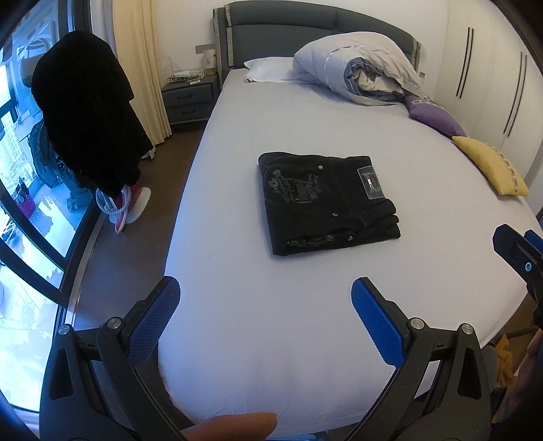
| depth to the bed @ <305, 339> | 0.252 m |
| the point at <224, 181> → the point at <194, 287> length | 0.244 m |
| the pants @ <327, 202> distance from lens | 0.387 m |
